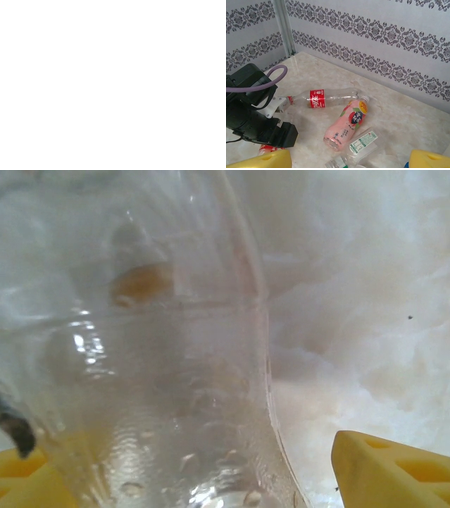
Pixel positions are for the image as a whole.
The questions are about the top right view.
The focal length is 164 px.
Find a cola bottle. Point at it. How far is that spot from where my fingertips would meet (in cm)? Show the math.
Where the fingertips would meet: pixel (350, 157), depth ~ 9.3 cm
Cola bottle: pixel (323, 98), depth ~ 52.8 cm
Ahead = object depth - fingertip depth = 52.8 - 9.3 = 43.5 cm
Right of the fingertips ~ -8.7 cm
Down from the fingertips ~ -2.7 cm
Straight-line distance = sqrt(ahead**2 + right**2 + down**2) = sqrt(43.5**2 + (-8.7)**2 + (-2.7)**2) = 44.4 cm
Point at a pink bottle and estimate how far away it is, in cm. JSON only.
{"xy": [347, 123], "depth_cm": 45.8}
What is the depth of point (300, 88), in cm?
63.9
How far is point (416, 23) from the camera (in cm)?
47.4
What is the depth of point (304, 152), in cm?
45.1
